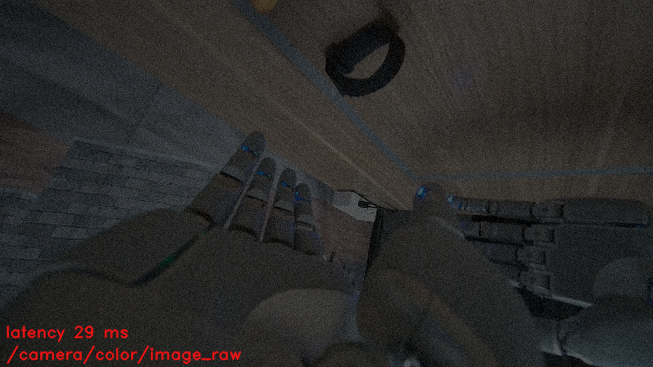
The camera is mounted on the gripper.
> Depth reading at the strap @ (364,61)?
0.238m
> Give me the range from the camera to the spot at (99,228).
0.361m
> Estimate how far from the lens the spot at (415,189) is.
0.510m
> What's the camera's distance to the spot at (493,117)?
0.260m
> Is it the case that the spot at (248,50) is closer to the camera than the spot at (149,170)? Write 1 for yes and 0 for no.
1
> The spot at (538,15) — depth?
0.162m
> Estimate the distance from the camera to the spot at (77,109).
0.336m
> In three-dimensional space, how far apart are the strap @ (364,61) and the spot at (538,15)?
0.134m
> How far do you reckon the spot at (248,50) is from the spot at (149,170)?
0.287m
